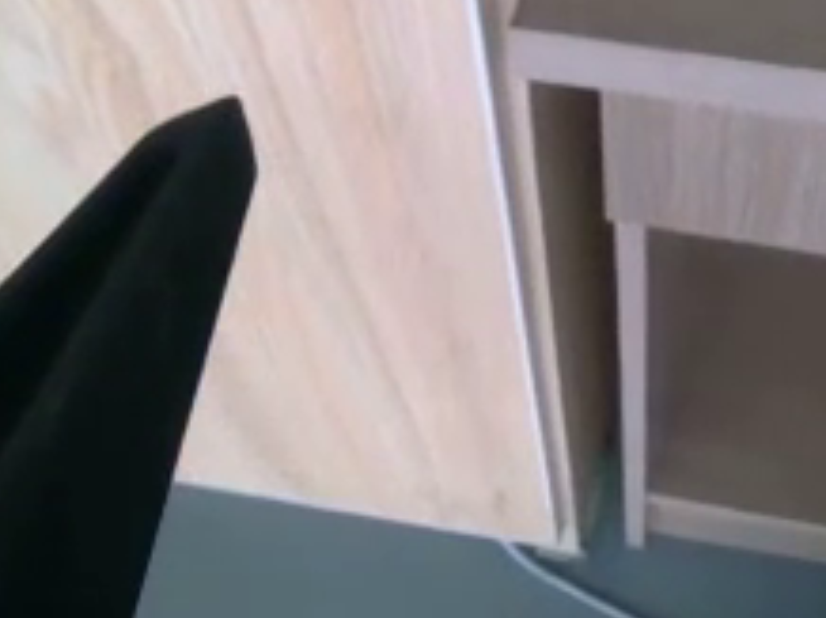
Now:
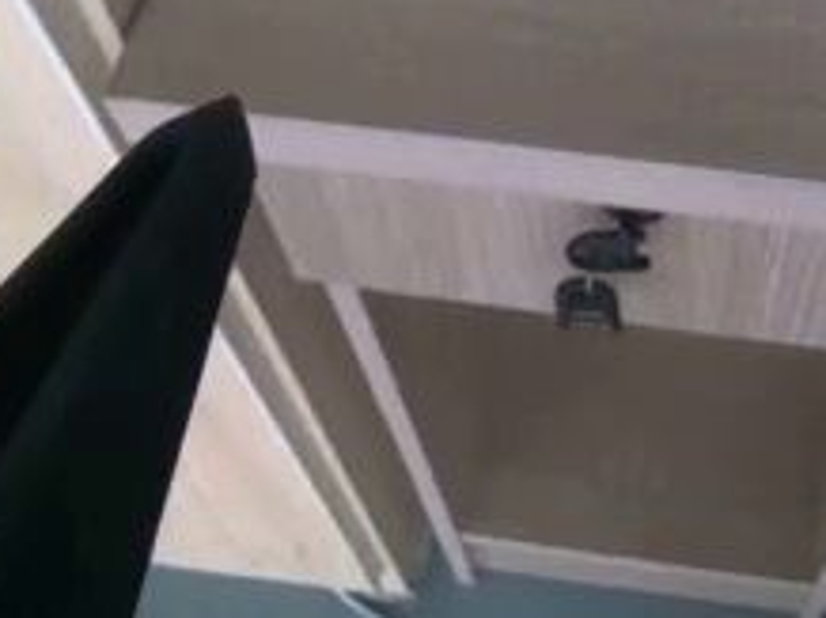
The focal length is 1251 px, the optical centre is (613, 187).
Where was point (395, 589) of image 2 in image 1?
[570, 548]
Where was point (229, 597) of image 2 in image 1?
[402, 549]
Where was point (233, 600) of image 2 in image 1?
[406, 553]
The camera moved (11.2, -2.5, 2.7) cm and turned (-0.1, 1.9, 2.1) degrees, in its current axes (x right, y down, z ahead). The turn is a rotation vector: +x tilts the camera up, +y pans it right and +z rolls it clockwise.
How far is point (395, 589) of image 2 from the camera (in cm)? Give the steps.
Same point in image 1: (570, 548)
Lens distortion: small
Without the rotation = (570, 548) rotated by (0.1, -1.9, -2.1) degrees = (542, 548)
Shift in x = 542 − 395 = 147 px
Pixels from centre = 542 − 613 = -71 px
Depth = (focal length × move right − pixels from centre × move ahead) ÷ shift = (1251 × 11.2 − (-71) × 2.7) ÷ 147 = (14011.2 − (-191.7)) ÷ 147 = 14202.9 ÷ 147 = 96.6 cm
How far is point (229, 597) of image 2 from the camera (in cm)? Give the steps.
Same point in image 1: (402, 549)
Lens distortion: small
Without the rotation = (402, 549) rotated by (0.1, -1.9, -2.1) degrees = (373, 557)
Shift in x = 373 − 229 = 144 px
Pixels from centre = 373 − 613 = -240 px
Depth = (focal length × move right − pixels from centre × move ahead) ÷ shift = (1251 × 11.2 − (-240) × 2.7) ÷ 144 = (14011.2 − (-648)) ÷ 144 = 14659.2 ÷ 144 = 101.8 cm
